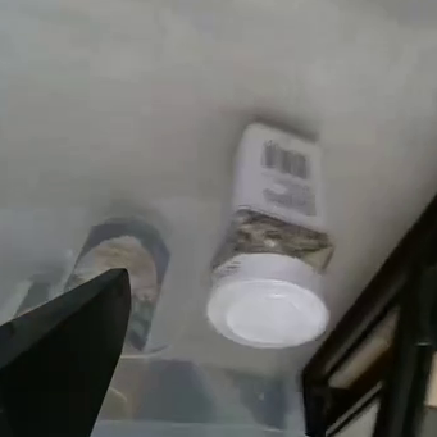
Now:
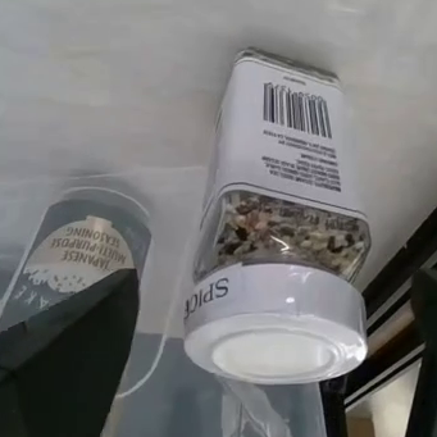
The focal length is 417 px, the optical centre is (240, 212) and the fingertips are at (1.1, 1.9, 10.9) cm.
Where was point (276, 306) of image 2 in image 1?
[270, 276]
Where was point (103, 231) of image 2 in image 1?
[135, 247]
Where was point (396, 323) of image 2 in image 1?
[365, 352]
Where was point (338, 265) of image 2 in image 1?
[312, 261]
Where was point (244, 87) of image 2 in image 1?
[250, 145]
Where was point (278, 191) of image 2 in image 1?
[272, 212]
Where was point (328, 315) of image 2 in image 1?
[306, 287]
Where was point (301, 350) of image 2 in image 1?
[287, 313]
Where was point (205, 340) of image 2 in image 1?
[221, 301]
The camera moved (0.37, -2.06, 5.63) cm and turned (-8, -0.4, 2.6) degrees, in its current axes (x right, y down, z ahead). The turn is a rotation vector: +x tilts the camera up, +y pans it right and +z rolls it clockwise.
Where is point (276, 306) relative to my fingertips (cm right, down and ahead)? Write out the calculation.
In image 1: (270, 276)
Lens distortion: small
Corrected for the turn = (270, 276) rotated by (8, 0.4, -2.6) degrees = (274, 216)
Parallax in y = 216 − 306 = -90 px
Pixels from centre = 216 − 212 = 4 px
Depth = (focal length × move down − pixels from centre × move ahead) ÷ parallax = (417 × (-2.06) − 4 × 5.63) ÷ (-90) = (-859.02 − 22.52) ÷ (-90) = -881.54 ÷ (-90) = 9.8 cm
Right of the camera = (x − centre x) × depth ÷ focal length = (276 − 240) × 9.8 ÷ 417 = 0.8 cm
Down from the camera = (y − centre y) × depth ÷ focal length = (306 − 212) × 9.8 ÷ 417 = 2.2 cm
Offset = (right, down, depth) − fingertips = (0.8, 2.2, 9.8) − (1.1, 1.9, 10.9) = (-0.3, 0.3, -1.1) cm
If I closed now, would that point be between the fingertips? yes
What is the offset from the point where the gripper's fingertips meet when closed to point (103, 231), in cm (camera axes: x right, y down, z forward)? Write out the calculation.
In image 1: (135, 247)
Lens distortion: small
Corrected for the turn = (135, 247) rotated by (8, 0.4, -2.6) degrees = (139, 193)
Parallax in y = 193 − 231 = -38 px
Pixels from centre = 193 − 212 = -19 px
Depth = (focal length × move down − pixels from centre × move ahead) ÷ parallax = (417 × (-2.06) − (-19) × 5.63) ÷ (-38) = (-859.02 − (-106.97)) ÷ (-38) = -752.05 ÷ (-38) = 19.8 cm
Right of the camera = (x − centre x) × depth ÷ focal length = (103 − 240) × 19.8 ÷ 417 = -6.5 cm
Down from the camera = (y − centre y) × depth ÷ focal length = (231 − 212) × 19.8 ÷ 417 = 0.9 cm
Offset = (right, down, depth) − fingertips = (-6.5, 0.9, 19.8) − (1.1, 1.9, 10.9) = (-7.6, -1.0, 8.9) cm
If I closed now, would that point be between the fingertips? no
